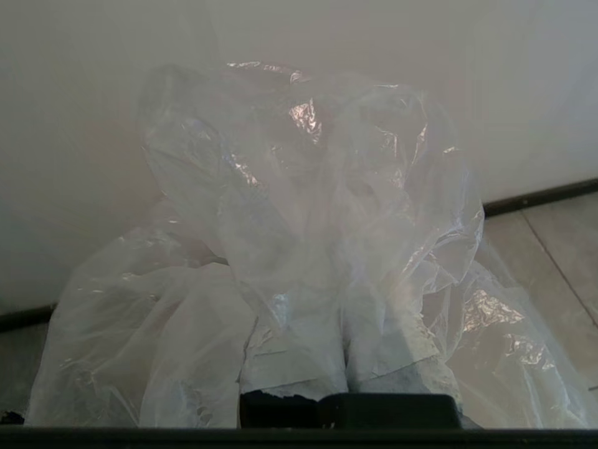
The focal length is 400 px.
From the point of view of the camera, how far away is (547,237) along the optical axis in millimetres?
849

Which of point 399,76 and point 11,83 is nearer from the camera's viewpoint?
point 11,83

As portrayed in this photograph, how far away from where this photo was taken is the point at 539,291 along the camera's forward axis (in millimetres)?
783

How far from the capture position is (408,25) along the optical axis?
0.46 meters

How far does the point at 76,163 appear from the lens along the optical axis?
0.51m

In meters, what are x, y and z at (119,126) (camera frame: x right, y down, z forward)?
(-0.215, -0.116, 0.478)

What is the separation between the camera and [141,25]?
15.39 inches

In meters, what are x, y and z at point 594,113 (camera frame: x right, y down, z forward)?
(0.499, -0.188, 0.687)

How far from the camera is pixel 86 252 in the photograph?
0.66 metres

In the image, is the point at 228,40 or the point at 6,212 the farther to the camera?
the point at 6,212

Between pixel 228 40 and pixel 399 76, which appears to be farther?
pixel 399 76

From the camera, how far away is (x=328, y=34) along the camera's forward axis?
0.45 m

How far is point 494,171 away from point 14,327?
38.40 inches

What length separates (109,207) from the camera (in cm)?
58.6

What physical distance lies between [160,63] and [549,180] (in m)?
0.78

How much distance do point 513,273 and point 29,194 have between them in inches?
33.23

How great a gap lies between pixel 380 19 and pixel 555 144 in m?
0.47
